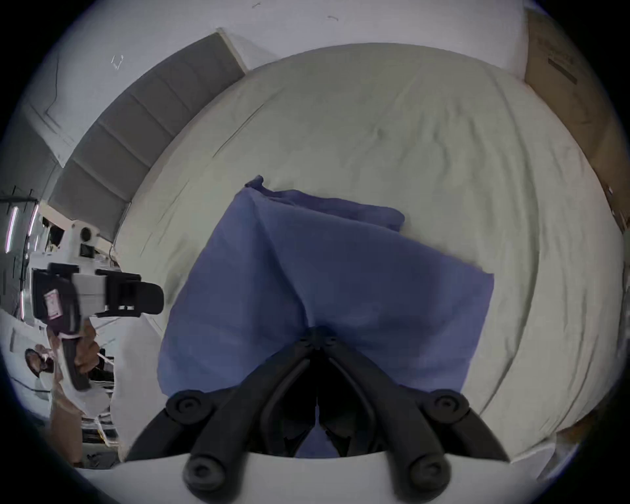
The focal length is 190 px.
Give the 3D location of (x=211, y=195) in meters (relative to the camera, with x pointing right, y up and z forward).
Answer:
(-0.151, 0.084, 0.238)

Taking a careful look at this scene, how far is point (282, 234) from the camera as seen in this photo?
13.3 centimetres

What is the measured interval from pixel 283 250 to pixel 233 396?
9.9 centimetres

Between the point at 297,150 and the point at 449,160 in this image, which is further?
the point at 297,150

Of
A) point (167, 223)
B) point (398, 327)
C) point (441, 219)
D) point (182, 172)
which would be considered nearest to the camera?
point (398, 327)

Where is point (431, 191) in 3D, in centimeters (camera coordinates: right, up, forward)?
(10.8, 5.6, 14.6)

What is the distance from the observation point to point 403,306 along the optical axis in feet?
0.361

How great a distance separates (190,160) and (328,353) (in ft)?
1.495

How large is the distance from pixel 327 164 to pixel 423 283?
154 millimetres

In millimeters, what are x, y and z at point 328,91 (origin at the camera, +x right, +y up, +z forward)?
(27, 306, 266)

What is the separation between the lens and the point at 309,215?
133 millimetres

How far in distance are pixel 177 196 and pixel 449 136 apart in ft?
1.461

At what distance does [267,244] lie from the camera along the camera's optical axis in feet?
0.450

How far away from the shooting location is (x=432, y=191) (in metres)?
0.145

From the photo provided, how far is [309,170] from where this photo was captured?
0.640 ft

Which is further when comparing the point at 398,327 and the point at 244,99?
the point at 244,99

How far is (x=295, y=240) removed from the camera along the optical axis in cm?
13.0

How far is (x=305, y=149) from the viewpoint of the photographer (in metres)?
0.212

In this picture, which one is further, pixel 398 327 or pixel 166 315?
pixel 166 315

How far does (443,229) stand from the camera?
132mm

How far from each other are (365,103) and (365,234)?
243mm

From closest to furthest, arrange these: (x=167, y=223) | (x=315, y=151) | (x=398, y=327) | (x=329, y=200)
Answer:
(x=398, y=327), (x=329, y=200), (x=315, y=151), (x=167, y=223)

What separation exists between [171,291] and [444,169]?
1.167 feet
